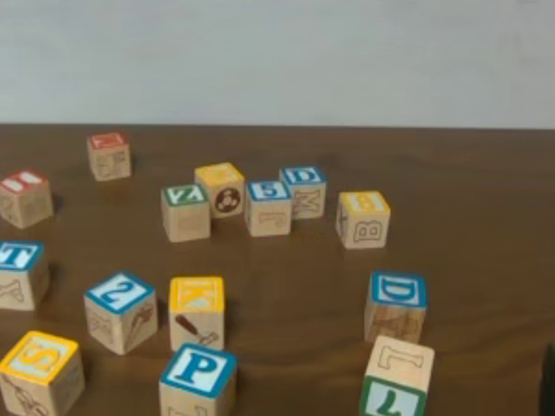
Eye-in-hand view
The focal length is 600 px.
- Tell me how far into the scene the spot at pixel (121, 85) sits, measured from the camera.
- 59.7 cm.
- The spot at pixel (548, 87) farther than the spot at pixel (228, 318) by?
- 27.7 cm.
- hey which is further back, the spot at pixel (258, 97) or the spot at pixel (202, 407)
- The spot at pixel (258, 97).
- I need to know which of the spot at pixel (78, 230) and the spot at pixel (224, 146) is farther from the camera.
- The spot at pixel (224, 146).
